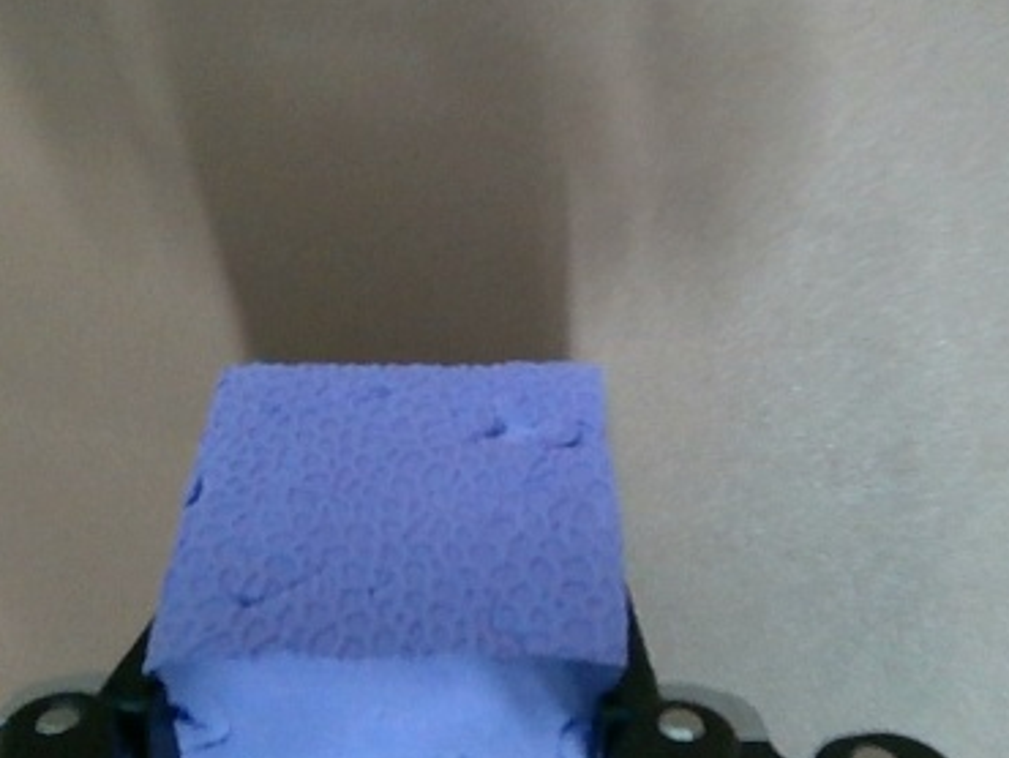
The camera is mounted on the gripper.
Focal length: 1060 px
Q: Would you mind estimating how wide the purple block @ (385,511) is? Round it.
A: I'd put it at 6 cm.
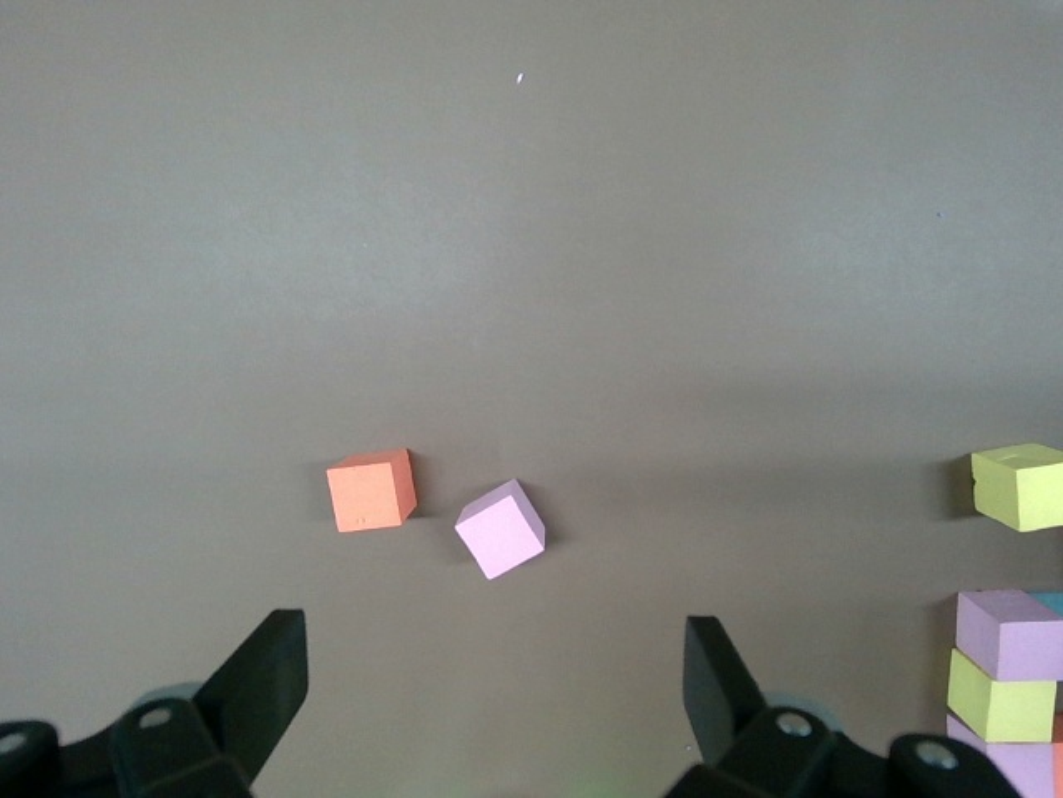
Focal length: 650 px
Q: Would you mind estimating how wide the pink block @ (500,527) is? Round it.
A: I'd put it at 7 cm.
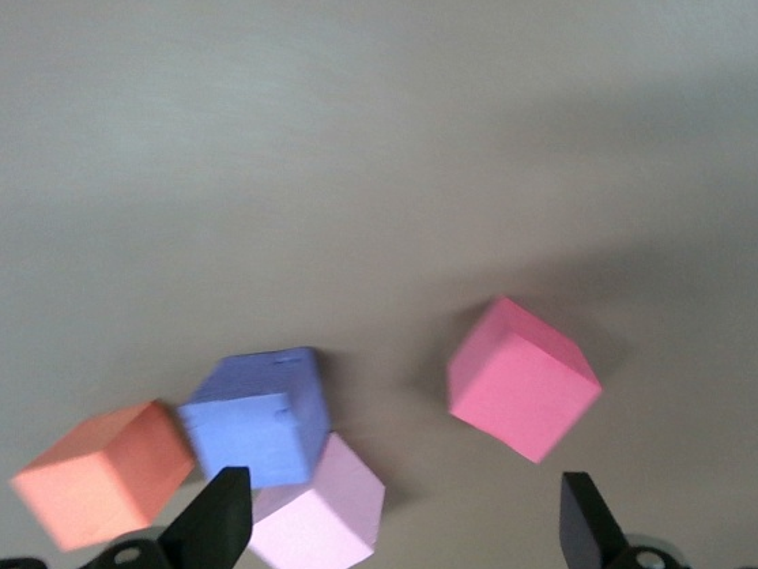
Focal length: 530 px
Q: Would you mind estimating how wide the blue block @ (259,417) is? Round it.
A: I'd put it at 9 cm.
